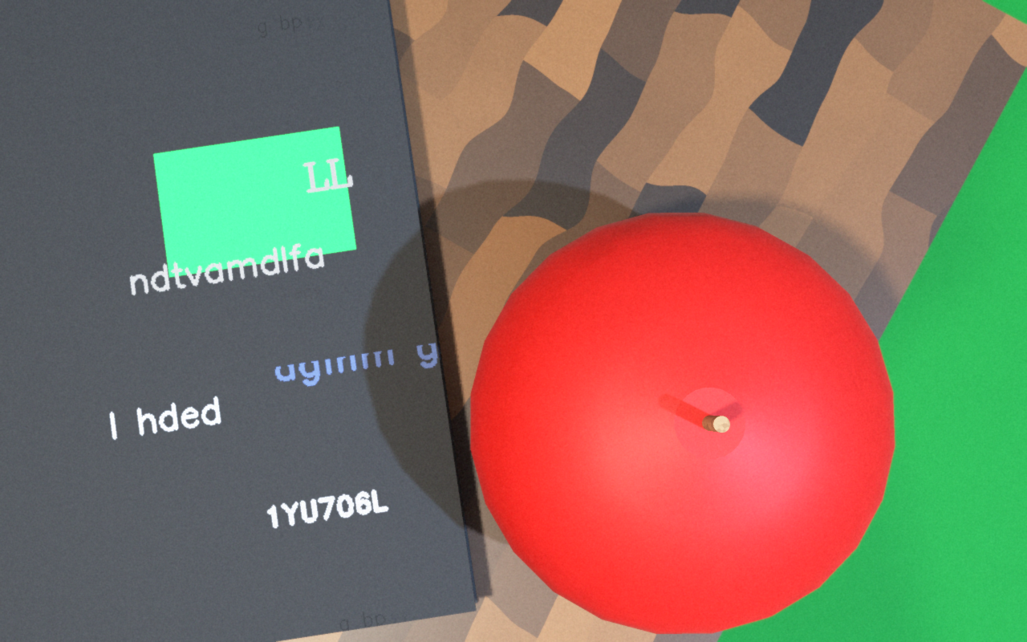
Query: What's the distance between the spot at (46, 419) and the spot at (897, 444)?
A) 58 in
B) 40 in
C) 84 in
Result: B
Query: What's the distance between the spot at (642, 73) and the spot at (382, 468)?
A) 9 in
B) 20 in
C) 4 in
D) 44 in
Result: C
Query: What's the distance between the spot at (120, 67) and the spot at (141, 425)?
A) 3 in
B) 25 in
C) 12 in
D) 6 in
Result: A
